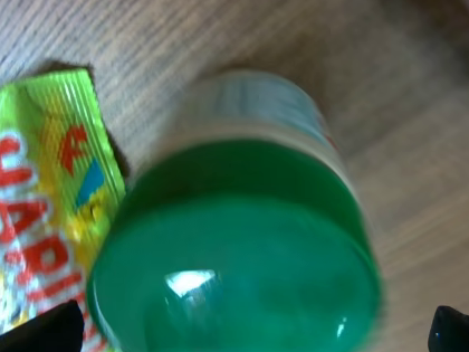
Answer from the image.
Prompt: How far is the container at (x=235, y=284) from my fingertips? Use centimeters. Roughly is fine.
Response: 3 centimeters

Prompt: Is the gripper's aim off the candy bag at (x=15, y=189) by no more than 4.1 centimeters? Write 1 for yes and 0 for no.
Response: 0

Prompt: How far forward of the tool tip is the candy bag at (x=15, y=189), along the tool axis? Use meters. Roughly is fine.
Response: 0.05 meters

